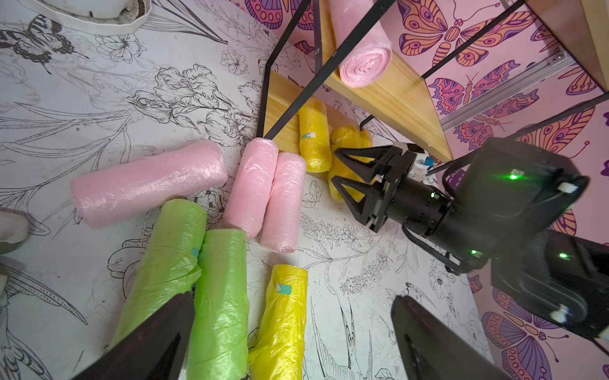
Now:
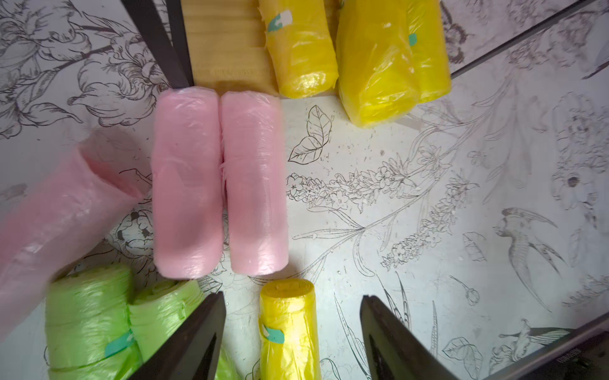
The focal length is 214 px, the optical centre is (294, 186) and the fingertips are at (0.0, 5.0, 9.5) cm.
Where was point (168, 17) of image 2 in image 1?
[259, 112]
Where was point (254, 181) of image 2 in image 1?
[290, 196]
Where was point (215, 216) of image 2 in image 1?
[263, 207]
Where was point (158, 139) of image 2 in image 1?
[252, 155]
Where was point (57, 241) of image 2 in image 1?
[190, 178]
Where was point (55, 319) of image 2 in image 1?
[172, 214]
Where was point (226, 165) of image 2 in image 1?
[276, 183]
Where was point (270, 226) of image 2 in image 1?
[293, 223]
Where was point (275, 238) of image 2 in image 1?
[293, 231]
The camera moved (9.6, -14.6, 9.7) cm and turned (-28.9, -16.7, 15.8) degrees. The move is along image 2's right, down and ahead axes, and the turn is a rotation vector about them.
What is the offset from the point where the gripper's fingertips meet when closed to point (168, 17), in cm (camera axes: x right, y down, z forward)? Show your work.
Same point in image 1: (259, 112)
Lens distortion: small
Without the rotation = (259, 112) rotated by (28.9, 16.7, -15.8) degrees = (277, -36)
Parallax in x = 277 − 168 = 109 px
Pixels from centre = 277 − 294 = -17 px
Depth = (focal length × move right − pixels from centre × move ahead) / parallax = (214 × 9.6 − (-17) × 9.7) / 109 = (2054.4 − (-164.9)) / 109 = 2219.3 / 109 = 20.4 cm
Right of the camera ≈ -12.0 cm
Down from the camera ≈ -15.2 cm
Offset = (right, down, depth) − fingertips = (-12.0, -15.2, 20.4) − (0.0, 5.0, 9.5) = (-12.0, -20.2, 10.9) cm
Would the fingertips close on that exact spot? no
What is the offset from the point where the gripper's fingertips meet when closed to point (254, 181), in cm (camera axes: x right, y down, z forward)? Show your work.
Same point in image 1: (290, 196)
Lens distortion: small
Without the rotation = (290, 196) rotated by (28.9, 16.7, -15.8) degrees = (344, 70)
Parallax in y = 70 − 181 = -111 px
Pixels from centre = 70 − 186 = -116 px
Depth = (focal length × move down − pixels from centre × move ahead) / parallax = (214 × (-14.6) − (-116) × 9.7) / (-111) = (-3124.4 − (-1125.2)) / (-111) = -1999.2 / (-111) = 18.0 cm
Right of the camera = (x − centre x) × depth / focal length = (254 − 294) × 18.0 / 214 = -3.4 cm
Down from the camera = (y − centre y) × depth / focal length = (181 − 186) × 18.0 / 214 = -0.4 cm
Offset = (right, down, depth) − fingertips = (-3.4, -0.4, 18.0) − (0.0, 5.0, 9.5) = (-3.4, -5.4, 8.5) cm
Would the fingertips close on that exact spot? no
